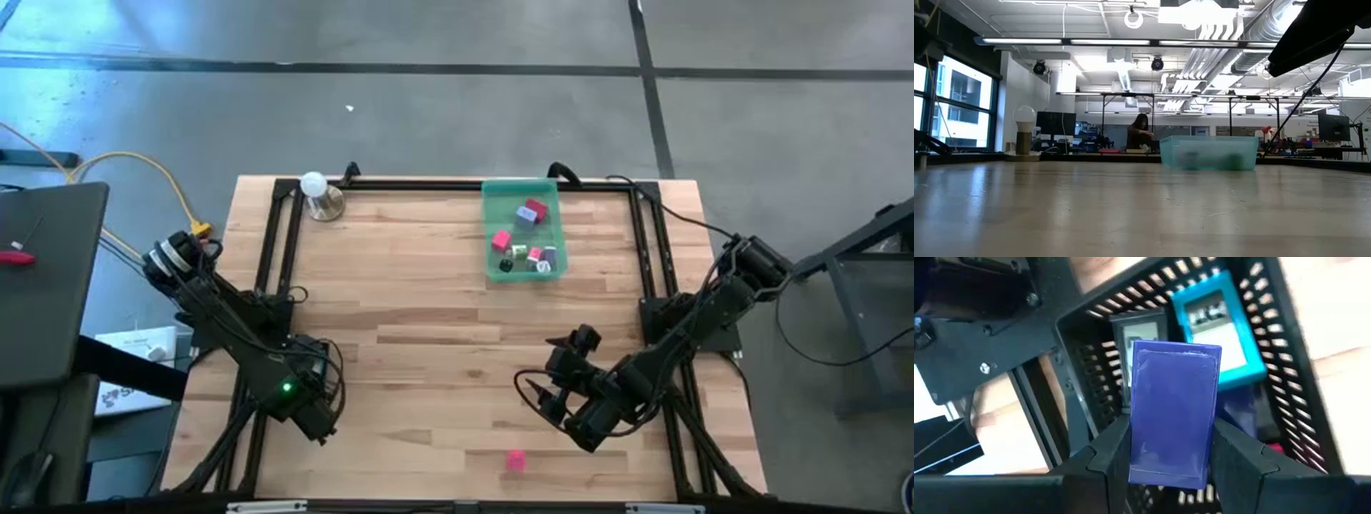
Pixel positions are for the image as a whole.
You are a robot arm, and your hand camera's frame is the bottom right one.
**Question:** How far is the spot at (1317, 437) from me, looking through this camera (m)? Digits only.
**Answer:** 0.100

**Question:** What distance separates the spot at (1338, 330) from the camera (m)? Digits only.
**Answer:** 0.130

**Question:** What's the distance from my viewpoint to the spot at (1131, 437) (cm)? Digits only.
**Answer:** 9.1

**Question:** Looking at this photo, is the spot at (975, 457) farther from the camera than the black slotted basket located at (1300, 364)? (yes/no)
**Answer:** yes

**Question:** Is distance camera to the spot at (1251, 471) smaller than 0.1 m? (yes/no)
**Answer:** yes

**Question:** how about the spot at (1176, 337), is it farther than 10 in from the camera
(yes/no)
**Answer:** no

